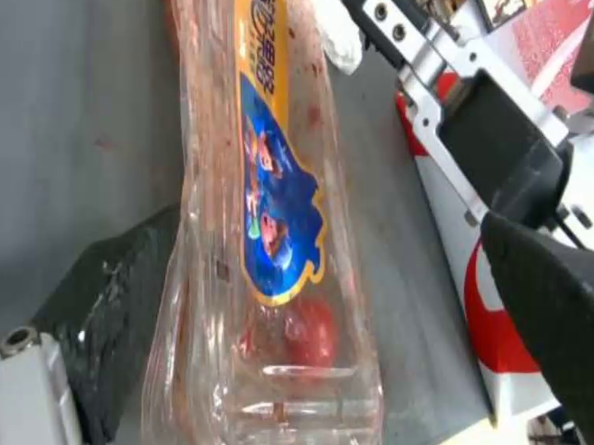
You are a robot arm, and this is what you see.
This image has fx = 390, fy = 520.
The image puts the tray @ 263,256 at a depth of 131 millimeters.
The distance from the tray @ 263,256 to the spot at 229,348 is 28 millimeters.
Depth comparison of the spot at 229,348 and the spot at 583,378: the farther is the spot at 229,348.
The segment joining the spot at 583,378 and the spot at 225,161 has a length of 105 millimeters.
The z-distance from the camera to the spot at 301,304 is 142 millimeters.
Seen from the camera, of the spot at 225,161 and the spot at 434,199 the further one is the spot at 434,199.
